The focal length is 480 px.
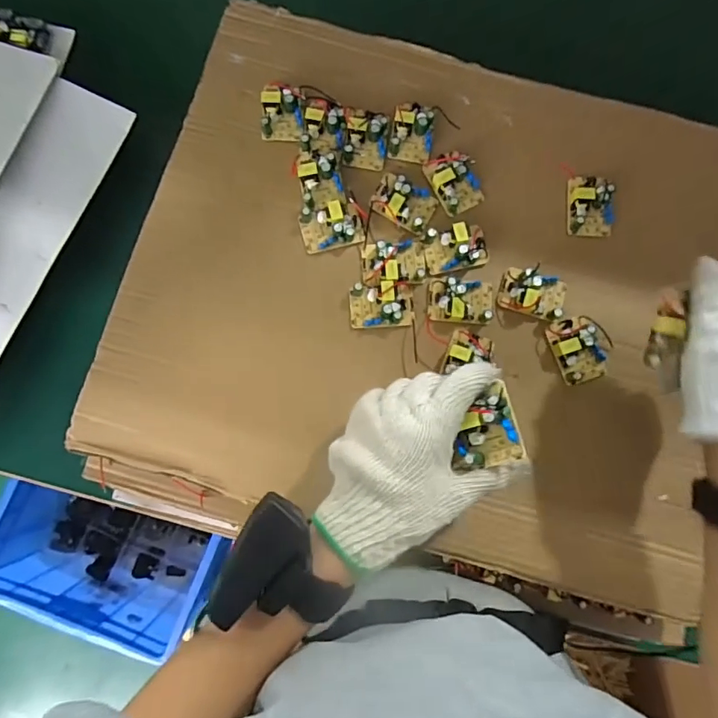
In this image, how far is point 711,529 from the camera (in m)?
0.303

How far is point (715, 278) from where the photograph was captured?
301 mm

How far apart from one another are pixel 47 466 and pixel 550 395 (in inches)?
19.14

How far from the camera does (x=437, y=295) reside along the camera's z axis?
1.298 ft

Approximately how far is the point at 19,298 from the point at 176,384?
18.2 centimetres

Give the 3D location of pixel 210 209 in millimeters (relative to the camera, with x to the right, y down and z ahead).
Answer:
(-129, -130, 420)

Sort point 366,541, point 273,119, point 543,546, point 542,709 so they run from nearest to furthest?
point 542,709
point 366,541
point 543,546
point 273,119

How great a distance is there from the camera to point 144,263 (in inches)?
15.34

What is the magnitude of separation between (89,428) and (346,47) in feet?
1.282

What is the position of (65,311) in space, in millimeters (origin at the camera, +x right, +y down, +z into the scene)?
(-289, -47, 474)

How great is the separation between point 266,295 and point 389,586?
0.275m

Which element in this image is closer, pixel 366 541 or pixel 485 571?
pixel 366 541

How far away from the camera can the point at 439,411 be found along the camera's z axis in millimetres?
293

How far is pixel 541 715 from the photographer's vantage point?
222 millimetres

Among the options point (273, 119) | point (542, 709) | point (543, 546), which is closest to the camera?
point (542, 709)

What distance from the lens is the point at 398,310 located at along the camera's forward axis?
38.1 cm

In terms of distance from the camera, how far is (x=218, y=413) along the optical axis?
0.411m

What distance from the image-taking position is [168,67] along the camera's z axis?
684 mm

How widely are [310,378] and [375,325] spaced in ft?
0.370

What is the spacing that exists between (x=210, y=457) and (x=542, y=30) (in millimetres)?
684

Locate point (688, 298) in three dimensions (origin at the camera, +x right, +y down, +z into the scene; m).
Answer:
(0.212, -0.039, 0.309)

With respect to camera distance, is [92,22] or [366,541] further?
[92,22]
